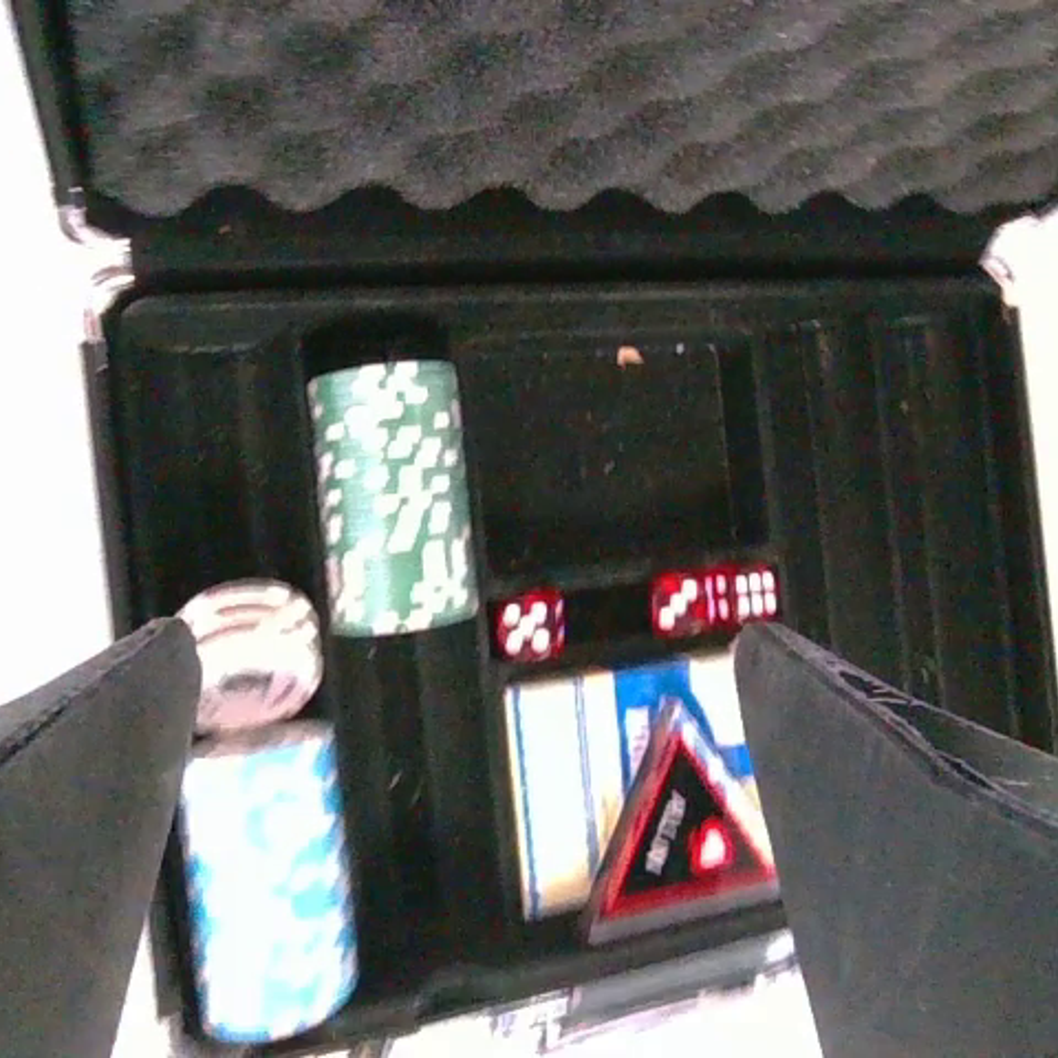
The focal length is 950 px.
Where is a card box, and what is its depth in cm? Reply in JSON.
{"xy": [560, 790], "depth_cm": 27.2}
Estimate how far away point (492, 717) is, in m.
0.270
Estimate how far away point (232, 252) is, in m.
0.237
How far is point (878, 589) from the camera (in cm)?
31.0
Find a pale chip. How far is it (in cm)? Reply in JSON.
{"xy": [252, 653], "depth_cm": 24.0}
